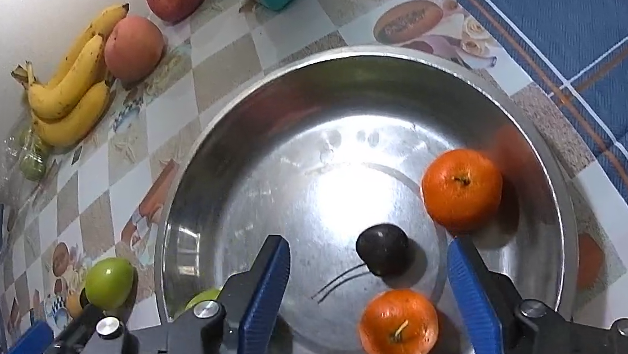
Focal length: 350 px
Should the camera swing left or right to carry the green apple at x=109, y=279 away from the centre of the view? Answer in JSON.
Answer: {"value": "right"}
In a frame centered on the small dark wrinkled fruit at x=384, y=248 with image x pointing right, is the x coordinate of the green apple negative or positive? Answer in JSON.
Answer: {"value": "negative"}
